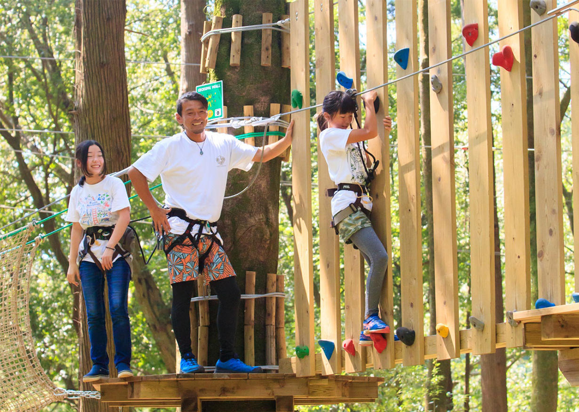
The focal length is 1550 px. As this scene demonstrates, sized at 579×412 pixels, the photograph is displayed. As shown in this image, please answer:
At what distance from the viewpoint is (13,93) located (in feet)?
108

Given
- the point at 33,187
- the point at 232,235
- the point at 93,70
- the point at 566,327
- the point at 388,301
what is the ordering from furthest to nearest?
the point at 33,187 → the point at 93,70 → the point at 232,235 → the point at 388,301 → the point at 566,327

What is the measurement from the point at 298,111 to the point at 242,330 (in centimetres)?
176

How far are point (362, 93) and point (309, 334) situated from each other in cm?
169

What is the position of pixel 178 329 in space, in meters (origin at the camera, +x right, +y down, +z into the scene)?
(-0.69, 0.77, 9.66)

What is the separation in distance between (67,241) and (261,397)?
2285 cm

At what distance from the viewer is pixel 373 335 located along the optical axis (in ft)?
29.1

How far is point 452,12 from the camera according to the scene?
103 ft

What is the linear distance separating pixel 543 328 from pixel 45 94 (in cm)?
2411

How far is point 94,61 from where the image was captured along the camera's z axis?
16.5m

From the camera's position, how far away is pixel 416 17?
916 cm

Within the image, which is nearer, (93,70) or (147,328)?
(93,70)

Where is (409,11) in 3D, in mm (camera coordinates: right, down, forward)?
(701, -1131, 9016)

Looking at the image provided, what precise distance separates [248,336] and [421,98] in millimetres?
12742

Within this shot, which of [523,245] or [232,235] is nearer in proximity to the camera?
[523,245]

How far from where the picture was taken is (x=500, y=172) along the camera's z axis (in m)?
37.9

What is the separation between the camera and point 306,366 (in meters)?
9.66

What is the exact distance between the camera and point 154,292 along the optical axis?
2367cm

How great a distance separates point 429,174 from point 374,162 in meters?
12.9

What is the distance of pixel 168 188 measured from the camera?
9859mm

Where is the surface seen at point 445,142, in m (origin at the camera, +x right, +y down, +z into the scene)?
(0.86, -0.35, 8.54)

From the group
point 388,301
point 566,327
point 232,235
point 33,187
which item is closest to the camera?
point 566,327

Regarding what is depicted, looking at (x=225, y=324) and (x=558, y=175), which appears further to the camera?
(x=225, y=324)
